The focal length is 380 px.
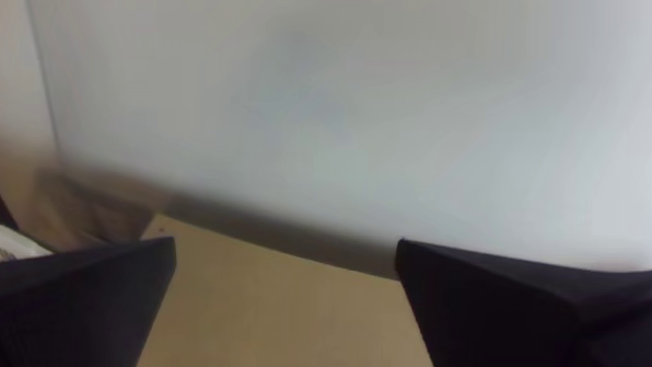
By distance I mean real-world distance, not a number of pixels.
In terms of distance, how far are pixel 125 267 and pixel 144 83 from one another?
0.551 metres

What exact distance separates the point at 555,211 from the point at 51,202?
4.031 ft

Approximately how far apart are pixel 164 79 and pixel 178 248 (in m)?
0.259

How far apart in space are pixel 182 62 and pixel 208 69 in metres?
0.044

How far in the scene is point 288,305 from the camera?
496mm

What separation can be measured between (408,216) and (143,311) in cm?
55.8

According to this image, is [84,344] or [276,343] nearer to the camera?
[84,344]

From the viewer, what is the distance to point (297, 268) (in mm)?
542

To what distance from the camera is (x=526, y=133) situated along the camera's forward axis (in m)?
0.471

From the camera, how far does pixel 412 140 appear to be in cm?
51.6

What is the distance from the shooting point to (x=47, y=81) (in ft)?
1.911

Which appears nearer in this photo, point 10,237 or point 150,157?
point 10,237

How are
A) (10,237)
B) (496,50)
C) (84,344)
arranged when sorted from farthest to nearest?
(10,237)
(496,50)
(84,344)

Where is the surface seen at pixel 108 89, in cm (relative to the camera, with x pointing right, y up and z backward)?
(-37.4, 15.9, -56.1)

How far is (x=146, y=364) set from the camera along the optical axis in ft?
1.284

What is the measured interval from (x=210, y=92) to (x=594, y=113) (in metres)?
0.561

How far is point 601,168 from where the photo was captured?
479mm

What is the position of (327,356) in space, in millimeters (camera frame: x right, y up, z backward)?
(7, -223, -452)

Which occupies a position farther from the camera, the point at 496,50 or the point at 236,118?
the point at 236,118

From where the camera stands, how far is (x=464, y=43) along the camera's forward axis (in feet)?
1.346

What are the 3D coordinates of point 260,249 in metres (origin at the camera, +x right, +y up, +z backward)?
(-0.096, -0.099, -0.555)

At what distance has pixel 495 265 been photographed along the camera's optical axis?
74 mm

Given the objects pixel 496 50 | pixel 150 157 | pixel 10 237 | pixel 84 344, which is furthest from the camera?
pixel 150 157
